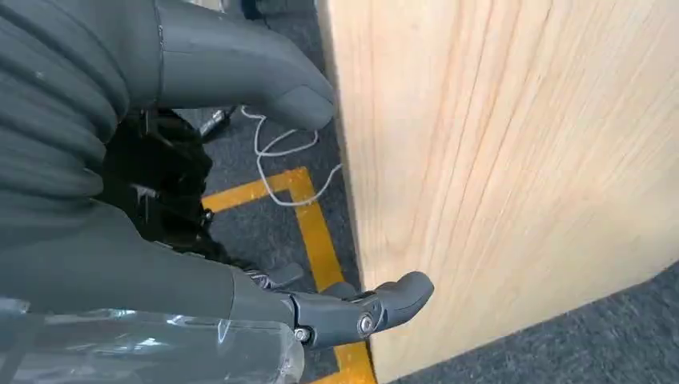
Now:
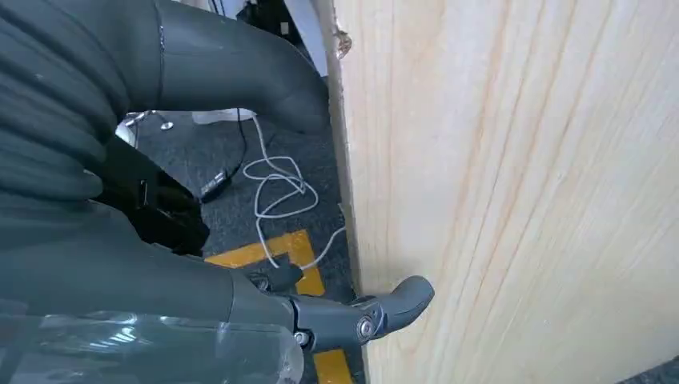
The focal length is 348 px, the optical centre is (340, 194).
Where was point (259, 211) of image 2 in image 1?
[259, 149]
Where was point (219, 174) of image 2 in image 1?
[217, 112]
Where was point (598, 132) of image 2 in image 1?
[579, 24]
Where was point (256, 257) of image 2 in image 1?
[258, 193]
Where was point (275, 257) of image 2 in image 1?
[276, 193]
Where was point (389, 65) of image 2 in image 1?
out of view
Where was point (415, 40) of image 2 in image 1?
out of view
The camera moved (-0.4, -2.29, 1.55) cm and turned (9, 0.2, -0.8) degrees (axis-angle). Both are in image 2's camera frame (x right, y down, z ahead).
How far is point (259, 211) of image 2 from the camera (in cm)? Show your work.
Same point in image 1: (259, 149)
Lens distortion: small
Corrected for the turn = (259, 149) rotated by (-9, -0.2, 0.8) degrees = (259, 203)
Disparity in y = 203 − 211 = -8 px, too small to triangulate
Estimated depth ≈ 96.2 cm
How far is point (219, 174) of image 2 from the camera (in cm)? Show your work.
Same point in image 1: (217, 112)
Lens distortion: small
Corrected for the turn = (217, 112) rotated by (-9, -0.2, 0.8) degrees = (219, 166)
Disparity in y = 166 − 174 = -8 px, too small to triangulate
Estimated depth ≈ 103.3 cm
